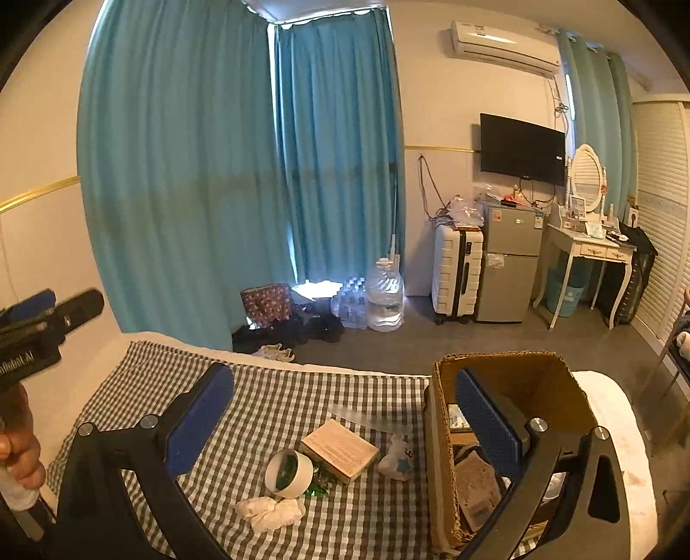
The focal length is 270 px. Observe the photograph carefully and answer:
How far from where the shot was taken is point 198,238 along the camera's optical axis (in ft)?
3.727

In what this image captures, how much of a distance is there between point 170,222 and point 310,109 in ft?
4.704

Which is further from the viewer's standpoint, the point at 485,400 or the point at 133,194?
the point at 133,194

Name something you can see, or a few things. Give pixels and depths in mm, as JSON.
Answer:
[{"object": "soft toy", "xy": [396, 457], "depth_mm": 332}, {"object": "checked bench", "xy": [259, 400], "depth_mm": 492}, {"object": "carton", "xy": [509, 374], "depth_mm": 364}]

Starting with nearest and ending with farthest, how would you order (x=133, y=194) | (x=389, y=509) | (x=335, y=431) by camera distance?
(x=389, y=509) < (x=335, y=431) < (x=133, y=194)

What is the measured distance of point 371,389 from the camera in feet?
1.632

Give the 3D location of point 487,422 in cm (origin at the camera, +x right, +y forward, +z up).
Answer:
(5.3, 8.0, -5.0)

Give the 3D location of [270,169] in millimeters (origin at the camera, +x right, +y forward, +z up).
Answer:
(-546, 1748, 878)

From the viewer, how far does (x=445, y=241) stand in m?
1.472

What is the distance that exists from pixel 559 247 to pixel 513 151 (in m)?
0.732

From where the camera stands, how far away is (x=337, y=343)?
159.6 centimetres

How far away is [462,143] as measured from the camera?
5.045ft

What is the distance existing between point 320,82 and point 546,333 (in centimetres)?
248.9

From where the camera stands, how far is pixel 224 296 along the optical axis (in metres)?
1.435

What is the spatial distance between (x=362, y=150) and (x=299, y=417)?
5.975 feet

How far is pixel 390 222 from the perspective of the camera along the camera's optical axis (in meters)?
1.950

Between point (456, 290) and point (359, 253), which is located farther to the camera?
point (359, 253)

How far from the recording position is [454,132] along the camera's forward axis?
4.978ft
